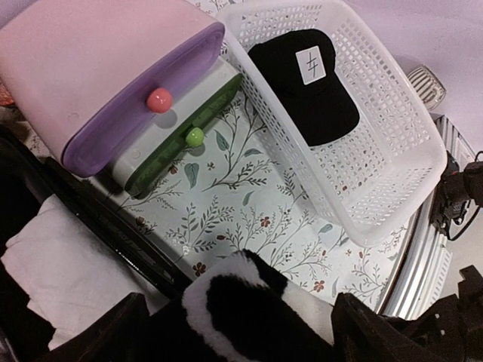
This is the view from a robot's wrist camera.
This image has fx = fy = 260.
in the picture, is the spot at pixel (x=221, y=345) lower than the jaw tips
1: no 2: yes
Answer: 2
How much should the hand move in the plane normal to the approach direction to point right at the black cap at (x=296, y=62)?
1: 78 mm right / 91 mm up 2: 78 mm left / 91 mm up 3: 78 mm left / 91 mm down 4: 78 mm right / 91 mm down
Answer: 1
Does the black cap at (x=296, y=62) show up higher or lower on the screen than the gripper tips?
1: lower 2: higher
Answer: 2
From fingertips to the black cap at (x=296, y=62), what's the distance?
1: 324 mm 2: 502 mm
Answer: 1
